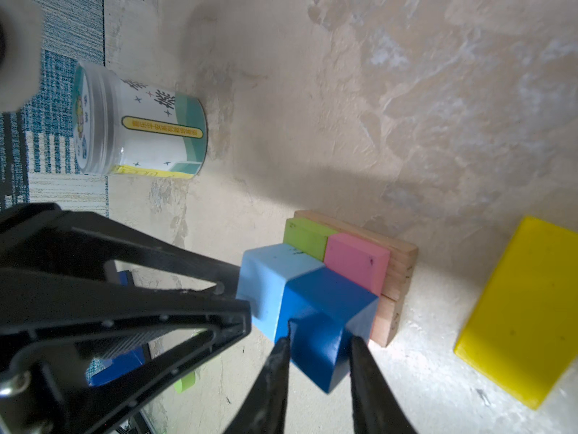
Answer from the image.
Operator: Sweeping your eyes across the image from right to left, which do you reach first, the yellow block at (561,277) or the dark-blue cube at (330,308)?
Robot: the yellow block
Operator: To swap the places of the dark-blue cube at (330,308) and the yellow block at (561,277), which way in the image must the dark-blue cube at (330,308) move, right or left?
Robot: right
